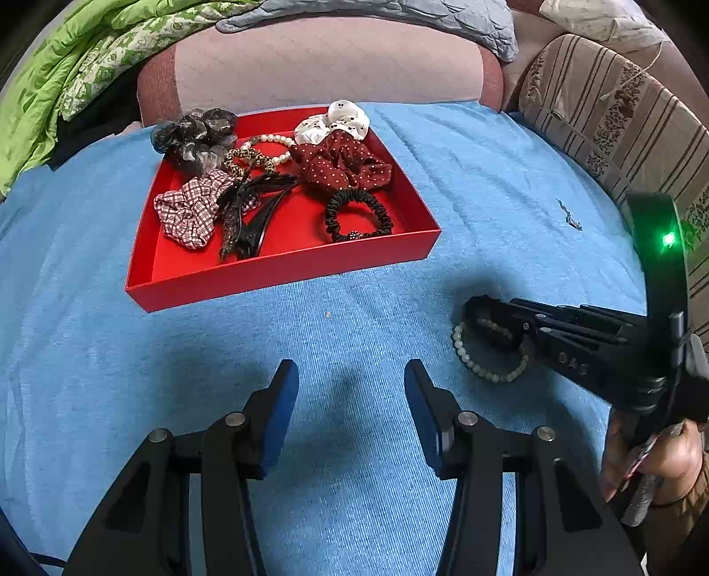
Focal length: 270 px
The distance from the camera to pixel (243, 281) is 7 in.
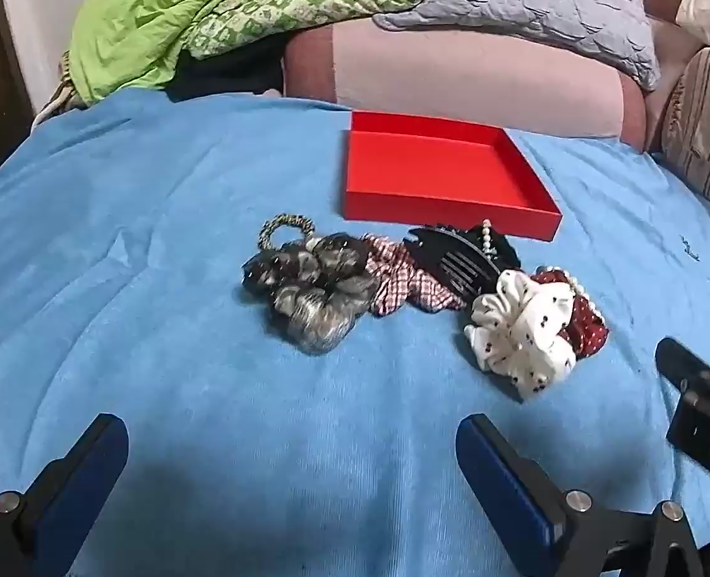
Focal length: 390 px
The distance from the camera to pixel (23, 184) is 16 in.
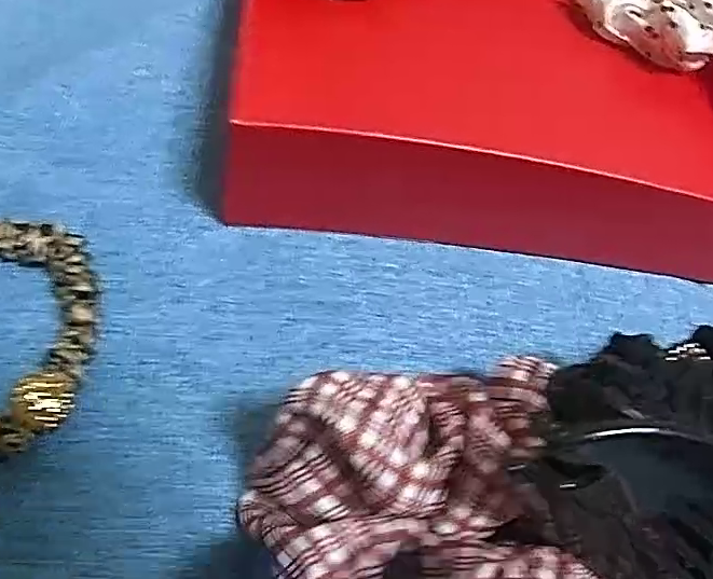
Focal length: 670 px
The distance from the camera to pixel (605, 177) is 7 in.
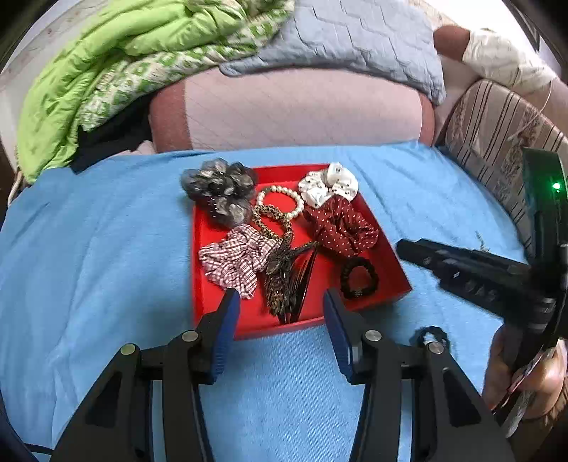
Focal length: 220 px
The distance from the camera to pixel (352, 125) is 18 in.
